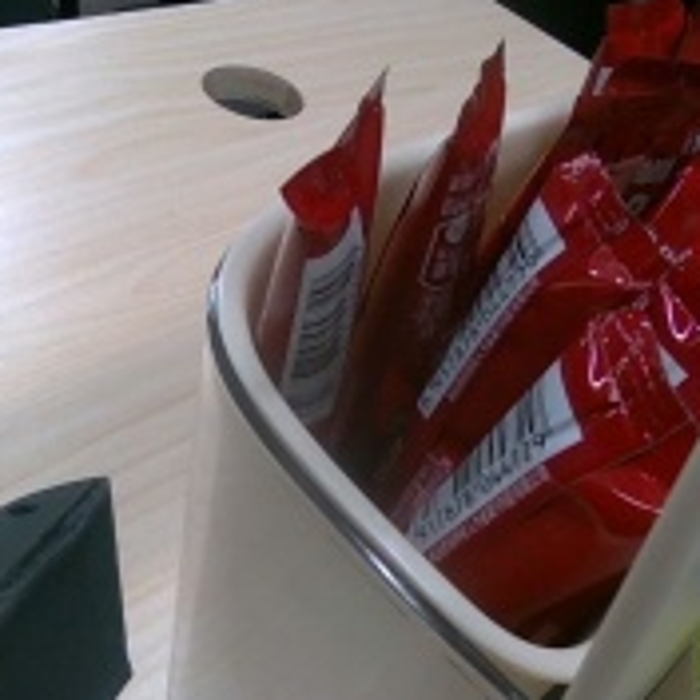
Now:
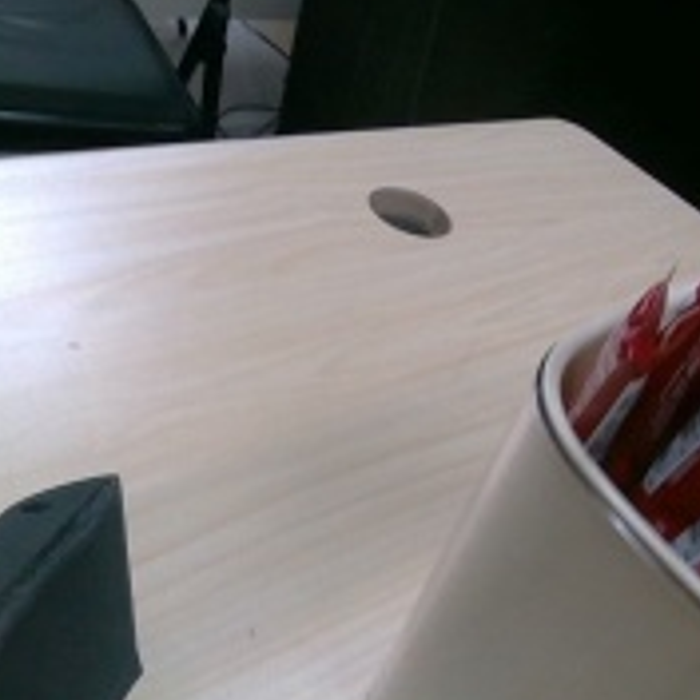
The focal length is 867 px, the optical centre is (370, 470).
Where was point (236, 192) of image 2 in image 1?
[33, 85]
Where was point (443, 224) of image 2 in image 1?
[294, 104]
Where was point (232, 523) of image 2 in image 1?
[11, 489]
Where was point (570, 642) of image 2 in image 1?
[302, 651]
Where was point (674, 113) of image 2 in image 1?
out of view
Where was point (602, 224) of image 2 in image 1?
hidden
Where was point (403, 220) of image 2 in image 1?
[245, 103]
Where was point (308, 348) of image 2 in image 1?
[118, 263]
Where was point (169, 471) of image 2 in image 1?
out of view
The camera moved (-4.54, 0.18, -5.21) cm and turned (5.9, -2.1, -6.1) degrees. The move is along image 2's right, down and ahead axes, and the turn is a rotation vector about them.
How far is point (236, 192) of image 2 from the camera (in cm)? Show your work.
Match in image 1: (33, 85)
Lens distortion: small
Corrected for the turn = (33, 85) rotated by (-5.9, 2.1, 6.1) degrees = (117, 162)
Shift in x = 117 - 236 = -119 px
Pixels from centre = 117 - 370 = -253 px
Depth = (focal length * move right - pixels from centre * move ahead) / shift = (867 * (-4.54) - (-253) * (-5.21)) / (-119) = (-3936.18 - 1318.13) / (-119) = -5254.31 / (-119) = 44.2 cm
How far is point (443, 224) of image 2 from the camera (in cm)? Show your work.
Match in image 1: (294, 104)
Lens distortion: small
Corrected for the turn = (294, 104) rotated by (-5.9, 2.1, 6.1) degrees = (361, 202)
Shift in x = 361 - 443 = -82 px
Pixels from centre = 361 - 370 = -9 px
Depth = (focal length * move right - pixels from centre * move ahead) / shift = (867 * (-4.54) - (-9) * (-5.21)) / (-82) = (-3936.18 - 46.89) / (-82) = -3983.07 / (-82) = 48.6 cm
